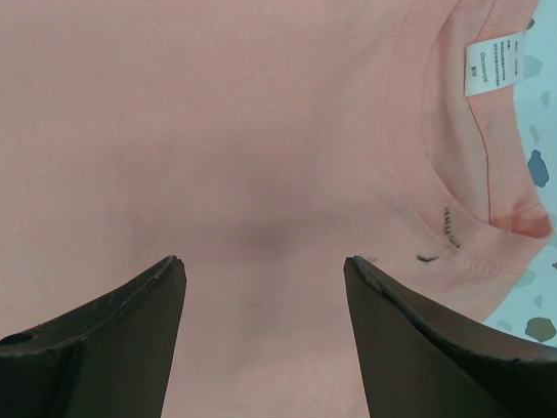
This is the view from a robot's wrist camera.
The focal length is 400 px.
Which one is closer to the lens, the spot at (433, 333) or the spot at (536, 103), in this image?
The spot at (433, 333), I think.
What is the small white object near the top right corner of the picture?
A printed clothing label
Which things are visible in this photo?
A pink garment, a white label, a speckled surface and two black gripper fingers
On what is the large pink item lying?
The pink item is lying on a pale blue surface with a pattern of dark flecks.
Is the white label located at (493, 64) in excess of 10 centimeters from the lens?
yes
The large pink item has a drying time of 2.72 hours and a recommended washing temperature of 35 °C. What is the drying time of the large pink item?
2.72 hours
For this image, determine the depth of the collar located at (448, 169). In cm, please.
22.5 centimeters or so.
